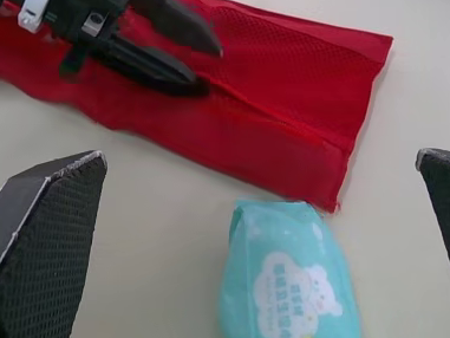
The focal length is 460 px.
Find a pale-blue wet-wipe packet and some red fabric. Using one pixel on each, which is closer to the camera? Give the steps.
Pale-blue wet-wipe packet: at (287, 309), depth ≈ 17.6 cm
Red fabric: at (276, 123), depth ≈ 26.8 cm
Comparison: 17.6 < 26.8
Closer to the camera: pale-blue wet-wipe packet
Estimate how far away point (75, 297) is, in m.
0.081
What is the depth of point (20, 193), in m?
0.073
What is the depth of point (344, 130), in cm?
27.6
